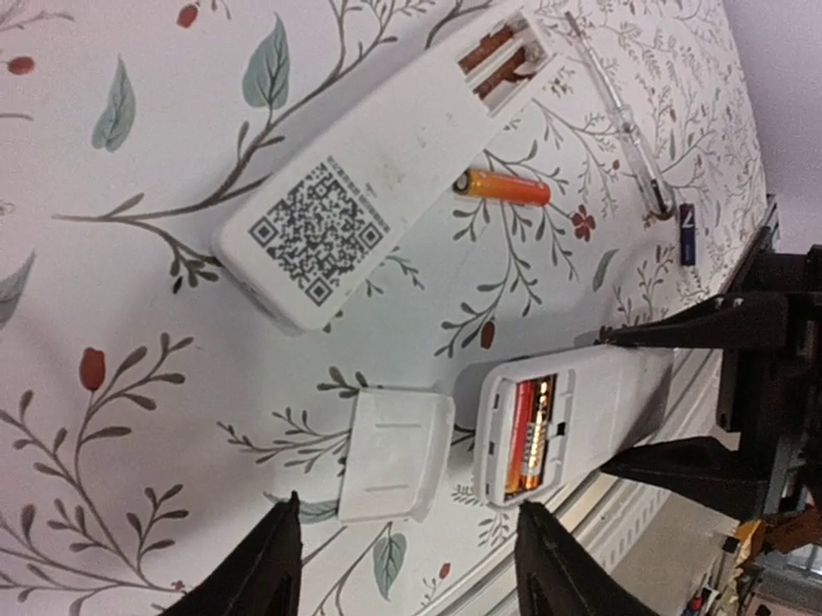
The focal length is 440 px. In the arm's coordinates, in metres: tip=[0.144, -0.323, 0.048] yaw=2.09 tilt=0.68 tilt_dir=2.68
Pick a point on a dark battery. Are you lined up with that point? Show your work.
Dark battery: pixel (686, 208)
Where the gripper would land, going straight down: (328, 455)
Gap right in the picture ≈ 0.253 m
Gap up in the picture ≈ 0.102 m
Picture right, in the arm's axes = (cos(yaw), sin(yaw)) = (cos(2.09), sin(2.09)) = (-0.496, 0.868)
Picture up, in the arm's axes = (-sin(yaw), cos(yaw)) = (-0.868, -0.496)
Move = gap right · picture right + gap up · picture up = 0.253 · (-0.496, 0.868) + 0.102 · (-0.868, -0.496) = (-0.214, 0.169) m
Goal = tip + move = (0.144, -0.323) + (-0.214, 0.169) = (-0.070, -0.154) m
Distance to move = √((-0.214)² + 0.169²) = 0.273 m
Lined up (within 0.02 m)? 0.273 ≥ 0.02, so no
